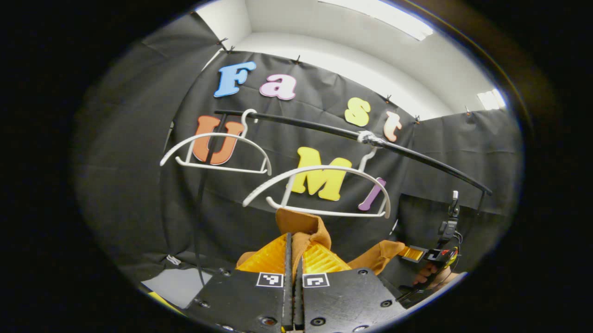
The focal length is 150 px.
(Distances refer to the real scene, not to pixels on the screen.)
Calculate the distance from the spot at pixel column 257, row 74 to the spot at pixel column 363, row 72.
837 mm

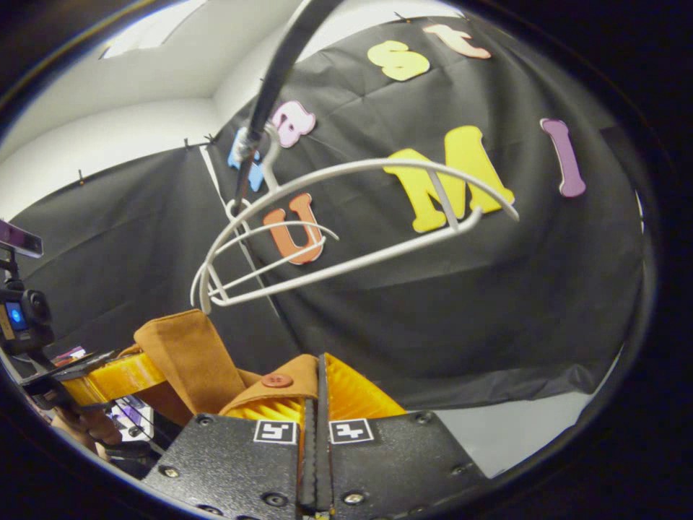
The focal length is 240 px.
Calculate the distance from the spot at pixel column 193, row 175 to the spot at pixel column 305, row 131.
647 mm

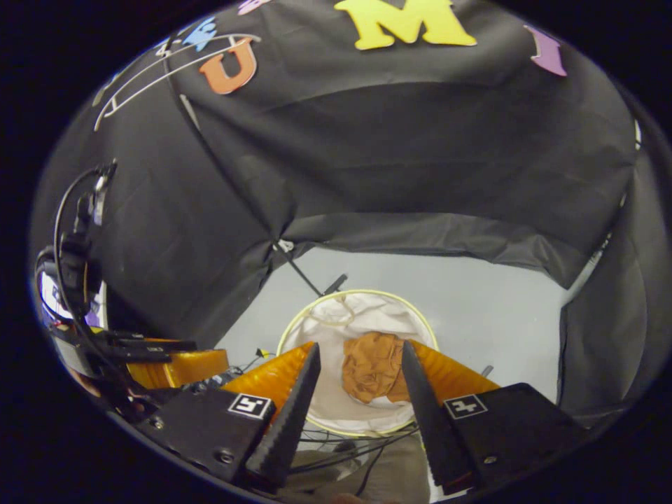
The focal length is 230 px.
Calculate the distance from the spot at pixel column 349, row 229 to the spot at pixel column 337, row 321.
631 mm

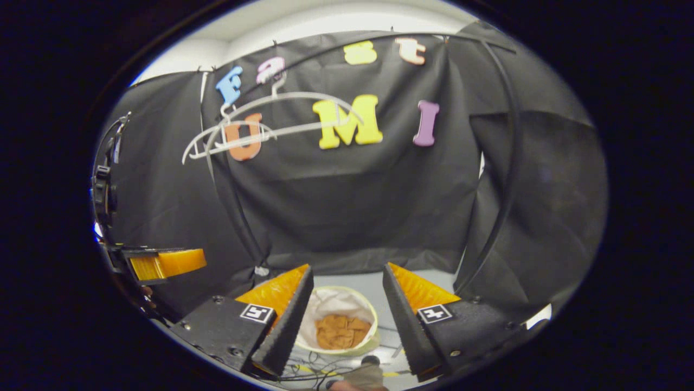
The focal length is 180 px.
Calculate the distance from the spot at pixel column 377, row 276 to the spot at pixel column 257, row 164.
1264 mm

